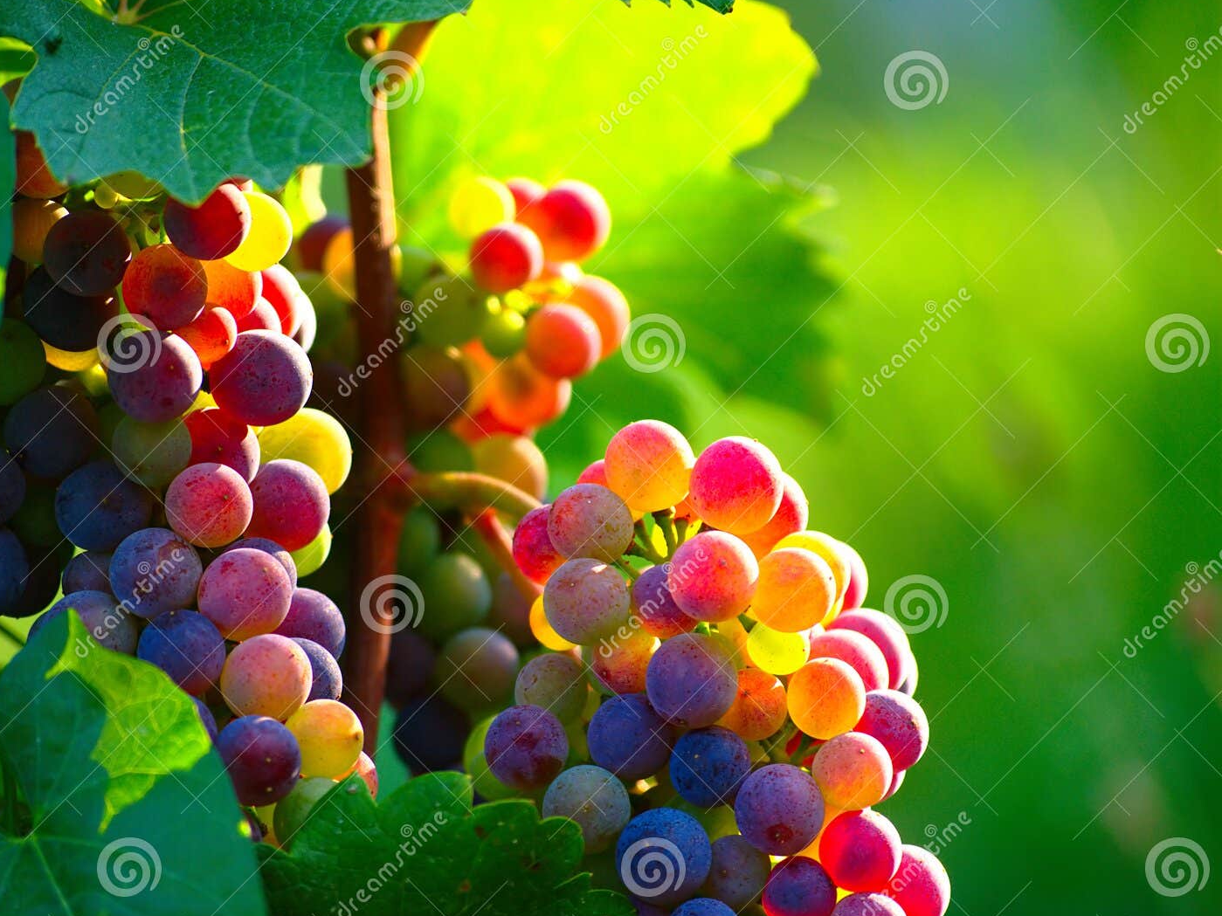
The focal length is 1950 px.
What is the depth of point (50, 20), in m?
0.284
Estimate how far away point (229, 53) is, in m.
0.289
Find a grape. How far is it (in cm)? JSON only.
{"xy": [94, 620], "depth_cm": 28.3}
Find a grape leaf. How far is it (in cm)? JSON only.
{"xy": [432, 859], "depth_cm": 27.7}
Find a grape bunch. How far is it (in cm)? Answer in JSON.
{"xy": [714, 692], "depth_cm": 28.6}
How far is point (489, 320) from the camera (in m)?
0.364
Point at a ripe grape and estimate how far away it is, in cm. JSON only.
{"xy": [262, 378], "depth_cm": 29.0}
